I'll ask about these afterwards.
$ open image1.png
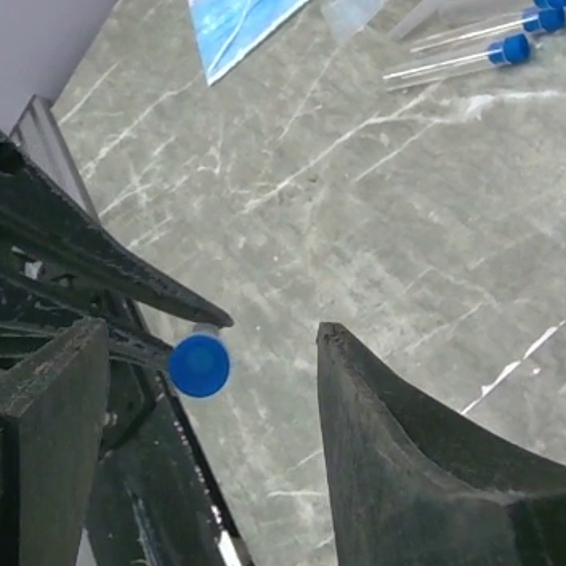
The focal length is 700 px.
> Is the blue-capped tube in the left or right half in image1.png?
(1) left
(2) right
(2) right
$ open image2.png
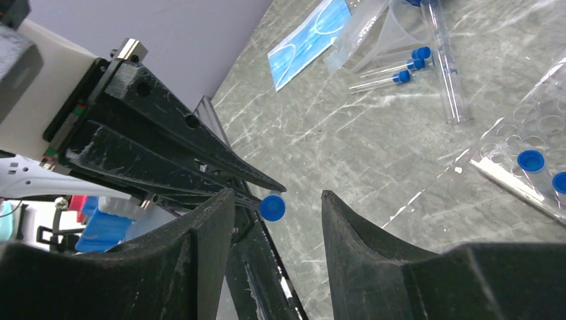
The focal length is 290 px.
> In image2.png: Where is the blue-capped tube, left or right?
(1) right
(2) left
(1) right
